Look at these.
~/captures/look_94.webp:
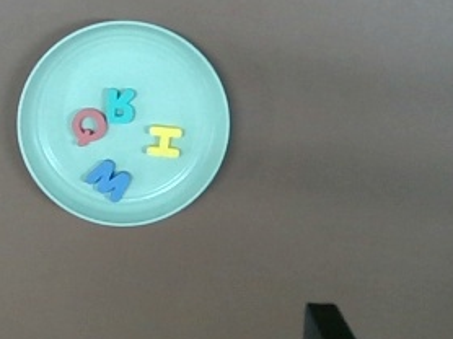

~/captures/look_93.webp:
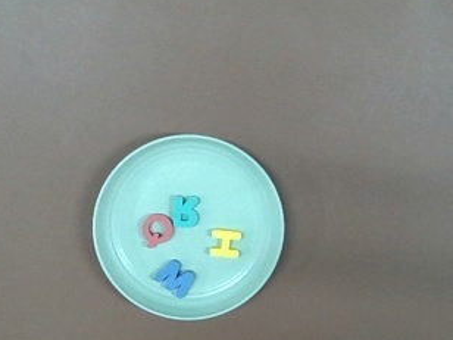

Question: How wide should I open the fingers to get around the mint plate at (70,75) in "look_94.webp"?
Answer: 20.2 cm

